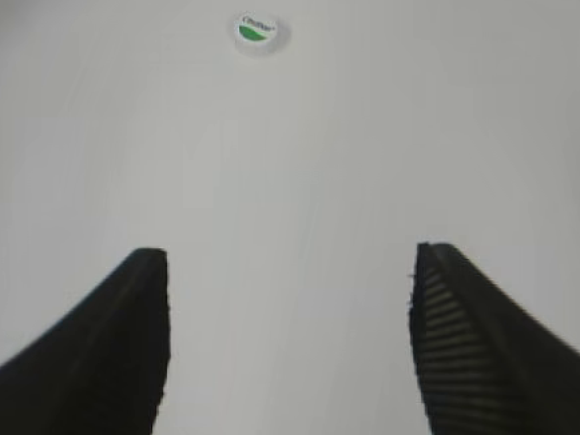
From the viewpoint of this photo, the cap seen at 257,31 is 17.4 inches away.
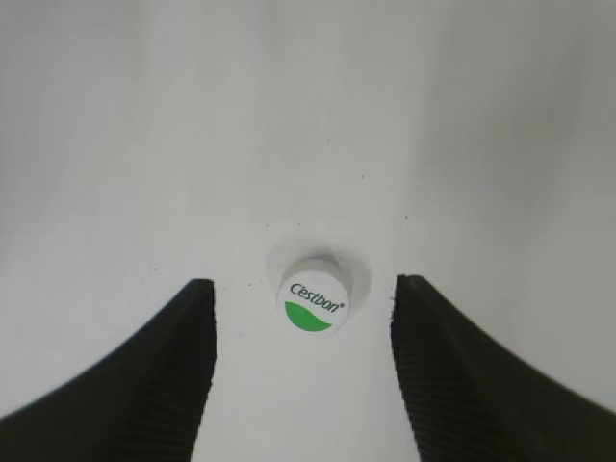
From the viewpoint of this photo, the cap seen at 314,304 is 6.1 inches away.
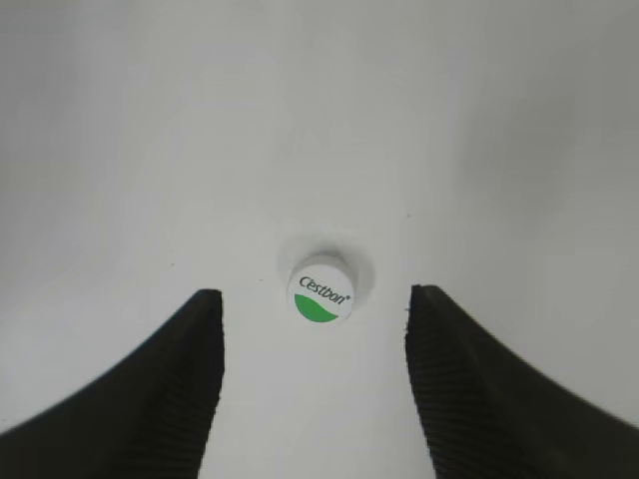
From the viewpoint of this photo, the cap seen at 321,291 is 6.9 inches away.
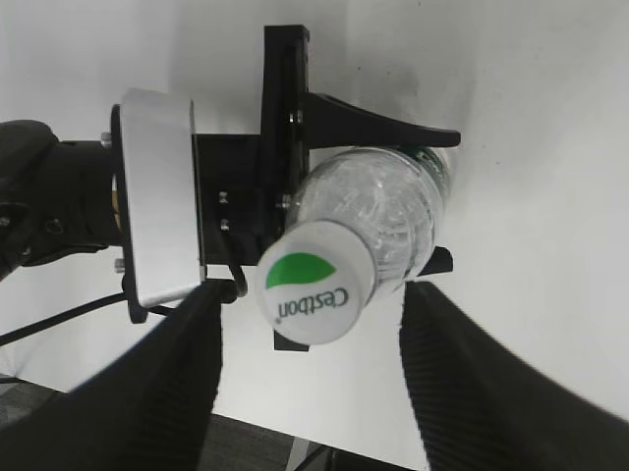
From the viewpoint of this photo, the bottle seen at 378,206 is 6.3 inches away.
